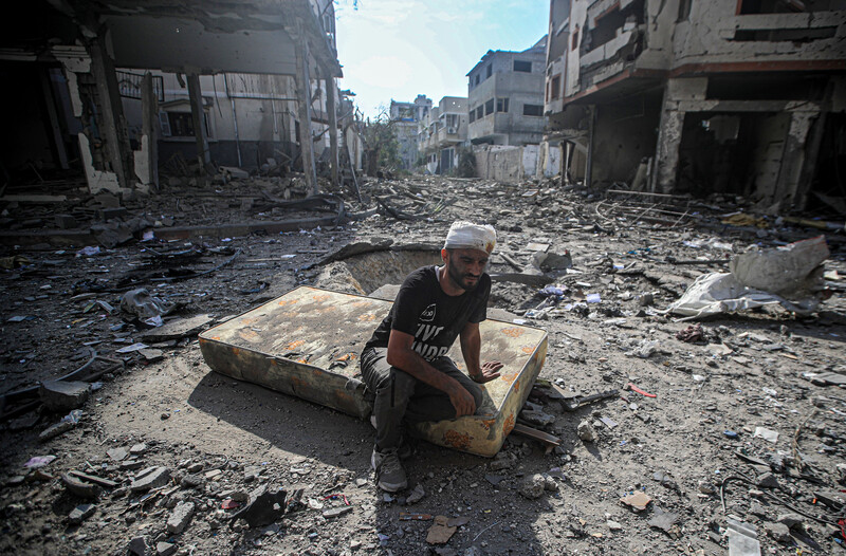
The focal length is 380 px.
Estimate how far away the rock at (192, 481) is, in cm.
184.9
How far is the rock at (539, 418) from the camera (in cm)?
230.5
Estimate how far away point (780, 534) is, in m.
1.63
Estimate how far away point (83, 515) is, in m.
1.67
